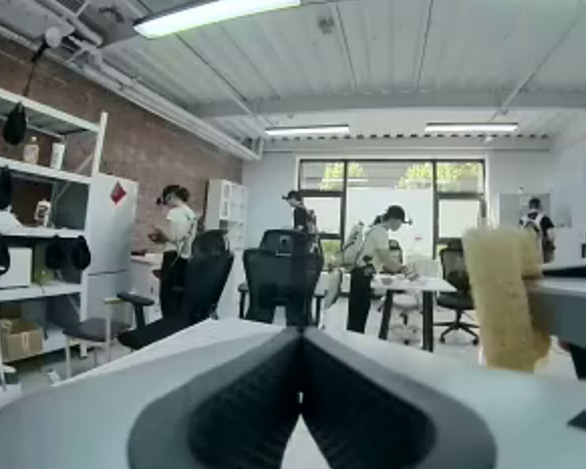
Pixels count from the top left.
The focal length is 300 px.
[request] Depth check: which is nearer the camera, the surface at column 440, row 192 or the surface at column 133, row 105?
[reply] The surface at column 133, row 105 is closest.
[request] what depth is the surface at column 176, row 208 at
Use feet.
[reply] The depth is 8.6 feet.
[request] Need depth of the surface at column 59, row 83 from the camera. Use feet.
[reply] Close to 6.8 feet.
